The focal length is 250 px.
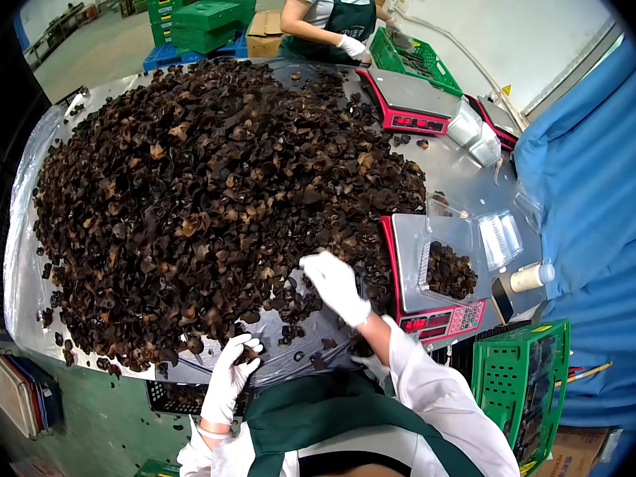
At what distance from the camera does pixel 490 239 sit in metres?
0.659

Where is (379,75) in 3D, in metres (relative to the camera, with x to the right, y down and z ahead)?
(0.225, -0.597, 0.730)

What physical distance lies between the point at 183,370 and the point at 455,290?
63.1 centimetres

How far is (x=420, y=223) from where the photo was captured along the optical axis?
0.536 metres

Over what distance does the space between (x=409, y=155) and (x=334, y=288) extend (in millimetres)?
565

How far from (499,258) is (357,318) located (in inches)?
24.50

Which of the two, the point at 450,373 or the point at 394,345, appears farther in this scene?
the point at 394,345

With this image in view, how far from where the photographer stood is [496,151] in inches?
32.95

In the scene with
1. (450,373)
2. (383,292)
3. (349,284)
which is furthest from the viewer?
(383,292)

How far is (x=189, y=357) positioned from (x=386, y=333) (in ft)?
1.372

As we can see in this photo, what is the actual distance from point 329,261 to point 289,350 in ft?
0.740

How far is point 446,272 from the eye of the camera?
18.46 inches

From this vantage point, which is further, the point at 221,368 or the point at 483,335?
the point at 483,335

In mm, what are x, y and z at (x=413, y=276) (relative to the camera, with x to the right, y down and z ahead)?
(204, 79, 494)

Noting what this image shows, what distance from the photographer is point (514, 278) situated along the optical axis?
68.5cm

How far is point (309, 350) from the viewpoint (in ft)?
1.642

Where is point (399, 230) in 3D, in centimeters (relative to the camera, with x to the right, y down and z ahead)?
(18.0, -1.9, 52.3)

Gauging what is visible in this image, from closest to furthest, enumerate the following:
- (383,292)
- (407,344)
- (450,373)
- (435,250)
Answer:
(450,373)
(407,344)
(435,250)
(383,292)

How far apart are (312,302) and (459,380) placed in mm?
340

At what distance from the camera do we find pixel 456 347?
0.689m

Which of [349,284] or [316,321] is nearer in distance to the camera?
[349,284]

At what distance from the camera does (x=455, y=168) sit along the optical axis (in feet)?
2.659

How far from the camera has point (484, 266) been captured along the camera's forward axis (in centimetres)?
53.9
